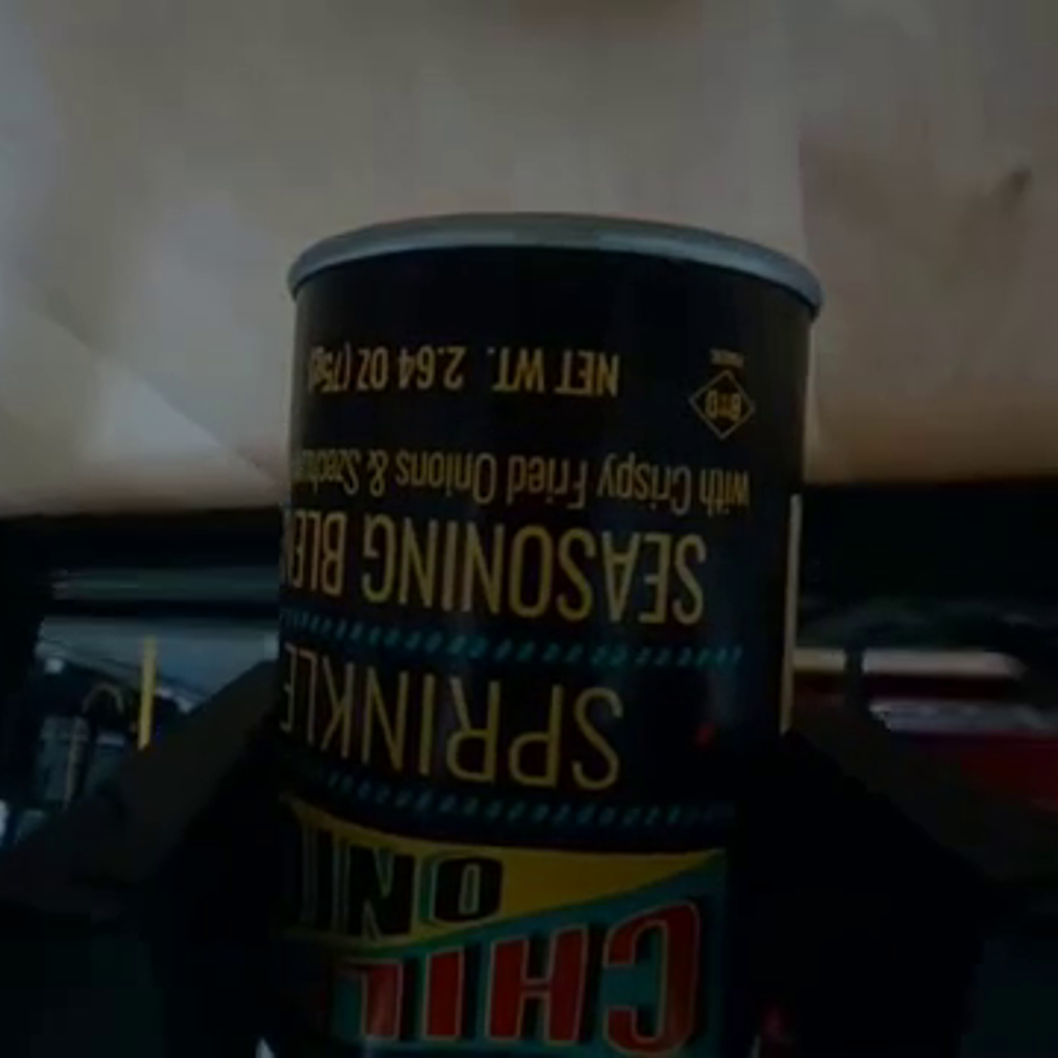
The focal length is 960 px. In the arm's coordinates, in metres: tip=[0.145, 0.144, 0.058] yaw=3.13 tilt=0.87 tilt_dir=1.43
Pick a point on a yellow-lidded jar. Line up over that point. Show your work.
Yellow-lidded jar: pixel (530, 636)
Going straight down, the gripper lands at: (580, 203)
Error right in the image ≈ -0.002 m
Error up in the image ≈ 0.040 m (measured parallel to the ground, though from here the point appears below the landing spot)
Image right, in the arm's axes = (cos(yaw), sin(yaw)) = (cos(3.13), sin(3.13)) = (-1.000, 0.012)
Image up, in the arm's axes = (-sin(yaw), cos(yaw)) = (-0.012, -1.000)
Move = error right × image right + error up × image up = -0.002 × (-1.000, 0.012) + 0.040 × (-0.012, -1.000) = (0.002, -0.040) m
Target = tip + move = (0.145, 0.144) + (0.002, -0.040) = (0.147, 0.104) m
Length of the move = √(0.002² + (-0.040)²) = 0.040 m
Lined up to begin with (within 0.02 m)? 0.040 ≥ 0.02, so no
